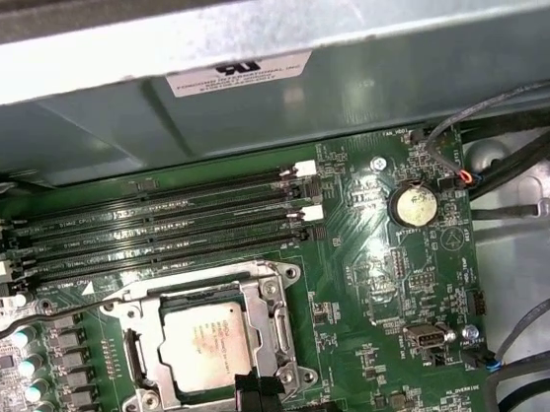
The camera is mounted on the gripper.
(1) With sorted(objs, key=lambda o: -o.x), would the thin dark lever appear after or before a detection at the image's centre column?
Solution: After.
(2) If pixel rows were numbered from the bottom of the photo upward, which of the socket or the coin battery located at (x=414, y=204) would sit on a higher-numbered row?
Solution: The coin battery.
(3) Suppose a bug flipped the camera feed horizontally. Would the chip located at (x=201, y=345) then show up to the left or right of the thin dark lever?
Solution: Left.
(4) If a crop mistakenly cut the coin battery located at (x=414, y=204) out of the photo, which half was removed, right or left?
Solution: Right.
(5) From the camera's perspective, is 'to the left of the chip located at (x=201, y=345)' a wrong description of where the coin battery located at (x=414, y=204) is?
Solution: Yes.
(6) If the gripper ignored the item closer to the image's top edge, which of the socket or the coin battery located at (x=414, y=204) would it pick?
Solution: The socket.
